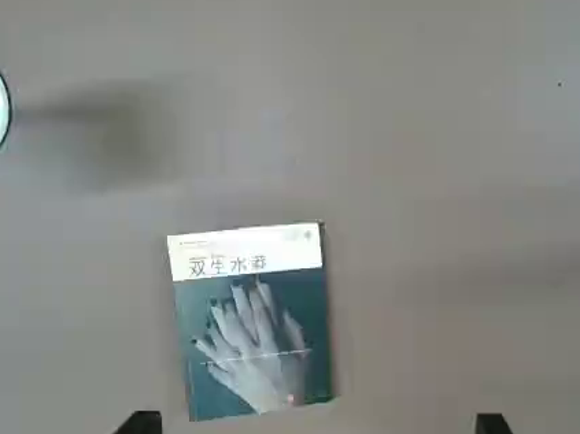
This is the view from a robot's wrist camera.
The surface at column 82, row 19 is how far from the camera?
613 mm

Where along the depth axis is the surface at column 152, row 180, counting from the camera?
622 mm

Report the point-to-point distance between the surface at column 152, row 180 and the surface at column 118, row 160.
43 mm

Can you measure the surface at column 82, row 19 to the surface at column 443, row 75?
394 mm

